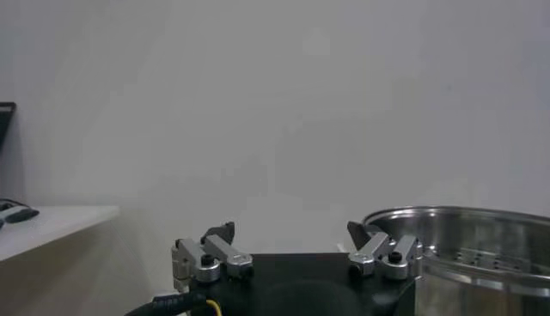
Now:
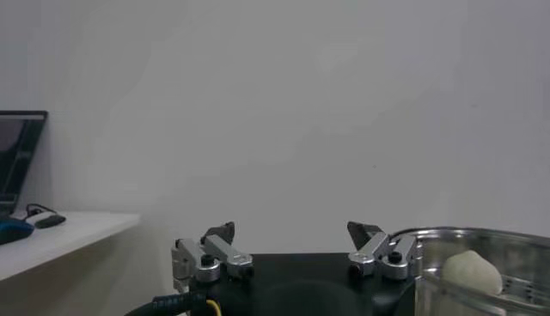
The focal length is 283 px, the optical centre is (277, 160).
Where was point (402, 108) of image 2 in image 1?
[379, 93]
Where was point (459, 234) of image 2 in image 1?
[432, 213]
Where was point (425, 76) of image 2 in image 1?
[400, 61]
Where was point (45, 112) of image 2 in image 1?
[13, 104]
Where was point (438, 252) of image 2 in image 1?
[413, 229]
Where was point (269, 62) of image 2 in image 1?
[246, 48]
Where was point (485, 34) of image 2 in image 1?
[457, 19]
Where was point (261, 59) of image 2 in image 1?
[238, 45]
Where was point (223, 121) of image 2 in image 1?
[200, 109]
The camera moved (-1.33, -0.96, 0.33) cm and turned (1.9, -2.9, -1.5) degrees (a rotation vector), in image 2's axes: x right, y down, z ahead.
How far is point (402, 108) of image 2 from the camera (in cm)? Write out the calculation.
Match in image 1: (379, 93)
Lens distortion: small
Corrected for the turn = (379, 93) rotated by (-1.9, 2.9, 1.5) degrees = (396, 105)
Parallax in x = 396 - 402 = -6 px, too small to triangulate
Depth ≈ 63.3 cm
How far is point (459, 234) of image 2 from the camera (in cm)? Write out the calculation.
Match in image 1: (432, 213)
Lens distortion: small
Corrected for the turn = (432, 213) rotated by (-1.9, 2.9, 1.5) degrees = (451, 229)
Parallax in x = 451 - 459 = -8 px, too small to triangulate
Depth ≈ 48.2 cm
